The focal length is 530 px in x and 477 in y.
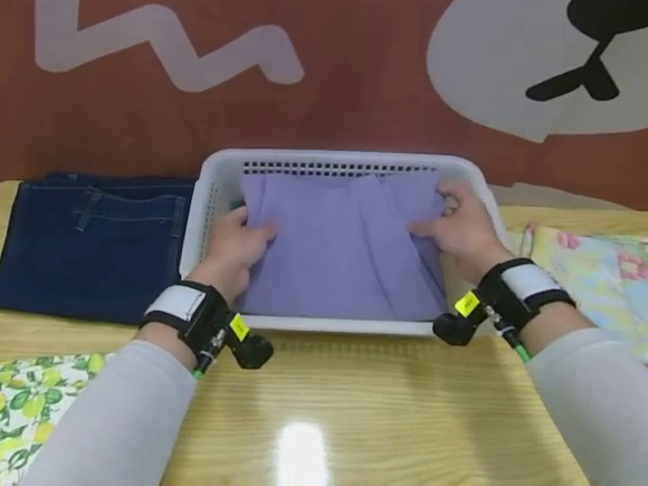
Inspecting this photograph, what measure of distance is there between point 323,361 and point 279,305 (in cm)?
10.0

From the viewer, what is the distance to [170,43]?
51.1cm

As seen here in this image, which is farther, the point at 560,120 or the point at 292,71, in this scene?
the point at 560,120

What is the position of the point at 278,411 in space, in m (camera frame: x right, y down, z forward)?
(-0.049, 0.194, 0.574)

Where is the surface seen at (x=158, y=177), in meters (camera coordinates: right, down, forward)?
(-0.238, -0.104, 0.734)

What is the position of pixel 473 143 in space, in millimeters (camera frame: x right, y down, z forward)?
(179, -135, 648)

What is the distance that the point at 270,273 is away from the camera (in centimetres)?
57.9

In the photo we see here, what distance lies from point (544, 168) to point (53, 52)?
1.990 ft

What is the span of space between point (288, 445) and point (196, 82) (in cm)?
43.1

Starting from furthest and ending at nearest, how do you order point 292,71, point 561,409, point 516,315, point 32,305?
point 32,305, point 292,71, point 516,315, point 561,409

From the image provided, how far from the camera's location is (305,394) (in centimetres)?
58.9

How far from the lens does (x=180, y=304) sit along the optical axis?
0.43 meters

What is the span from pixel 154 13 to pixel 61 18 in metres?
0.10

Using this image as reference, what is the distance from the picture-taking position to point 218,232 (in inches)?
20.65

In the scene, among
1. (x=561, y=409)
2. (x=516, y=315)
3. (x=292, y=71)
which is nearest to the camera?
(x=561, y=409)

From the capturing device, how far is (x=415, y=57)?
53.9 cm

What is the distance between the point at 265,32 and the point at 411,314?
1.192ft

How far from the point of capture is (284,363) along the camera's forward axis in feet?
1.99

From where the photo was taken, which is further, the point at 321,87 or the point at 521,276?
the point at 321,87

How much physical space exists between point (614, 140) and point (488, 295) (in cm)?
31.6

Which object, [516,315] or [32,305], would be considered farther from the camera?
[32,305]

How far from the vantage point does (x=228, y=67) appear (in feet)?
1.75

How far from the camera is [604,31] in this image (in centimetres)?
51.8
